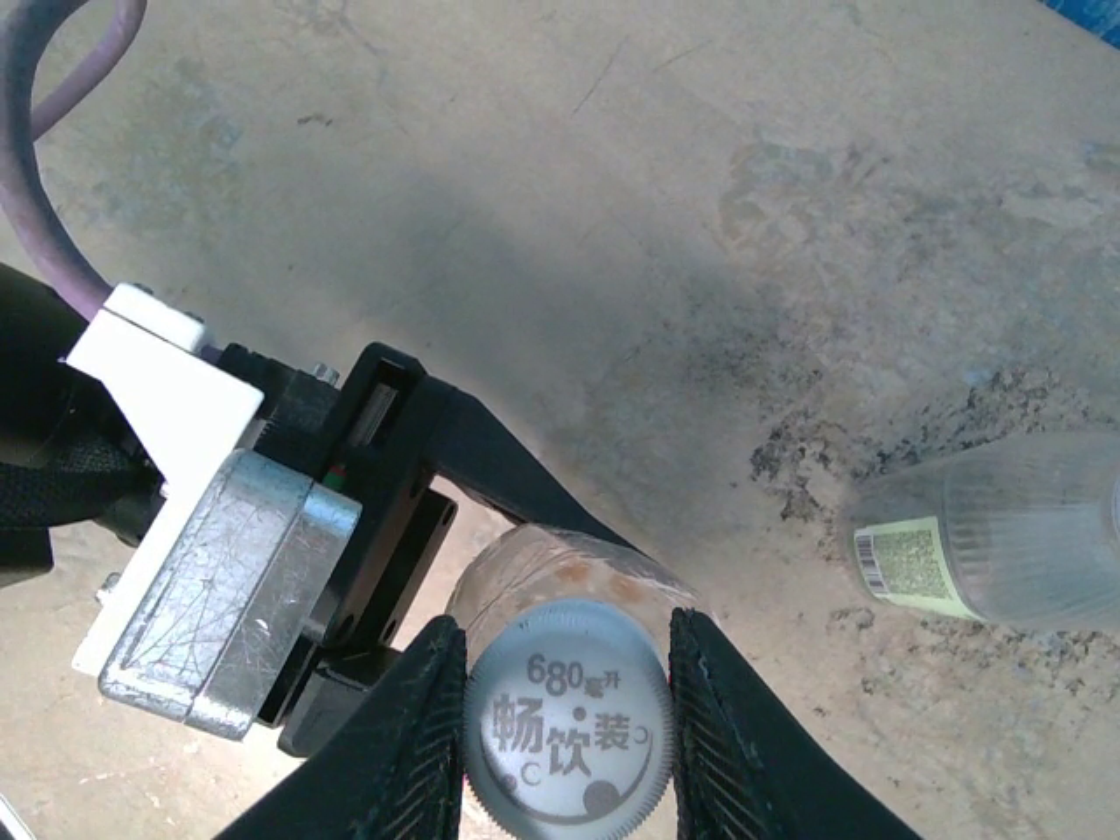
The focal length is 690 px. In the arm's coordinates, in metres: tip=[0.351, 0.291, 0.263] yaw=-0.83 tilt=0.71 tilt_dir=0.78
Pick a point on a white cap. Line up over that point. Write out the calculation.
White cap: at (566, 744)
Where the gripper would land: (570, 649)
Error right in the image ≈ -0.001 m
Error up in the image ≈ -0.011 m
Image right, in the arm's axes = (cos(yaw), sin(yaw)) = (cos(-0.83), sin(-0.83)) = (0.675, -0.738)
Image up, in the arm's axes = (-sin(yaw), cos(yaw)) = (0.738, 0.675)
Move = error right × image right + error up × image up = -0.001 × (0.675, -0.738) + (-0.011) × (0.738, 0.675) = (-0.009, -0.007) m
Target = tip + move = (0.351, 0.291) + (-0.009, -0.007) = (0.342, 0.284) m
Length of the move = √((-0.009)² + (-0.007)²) = 0.011 m
Lined up before moving (within 0.02 m)? 0.011 < 0.02, so yes
